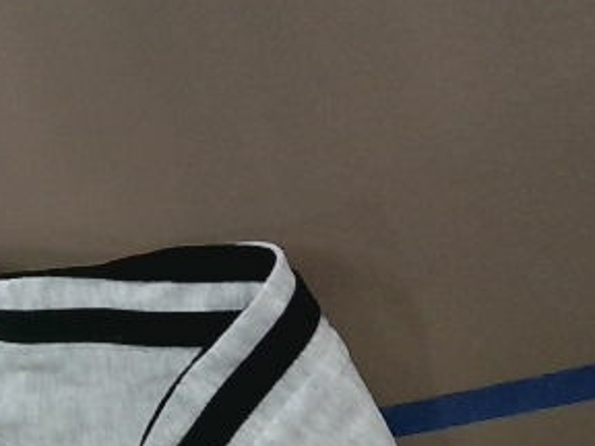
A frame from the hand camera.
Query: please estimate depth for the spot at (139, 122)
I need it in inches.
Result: 11.9
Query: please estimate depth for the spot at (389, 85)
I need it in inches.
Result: 10.8
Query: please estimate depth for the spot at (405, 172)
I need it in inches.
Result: 10.8
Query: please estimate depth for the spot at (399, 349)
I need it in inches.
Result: 11.0
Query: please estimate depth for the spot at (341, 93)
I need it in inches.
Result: 11.0
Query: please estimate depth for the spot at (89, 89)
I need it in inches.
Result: 12.0
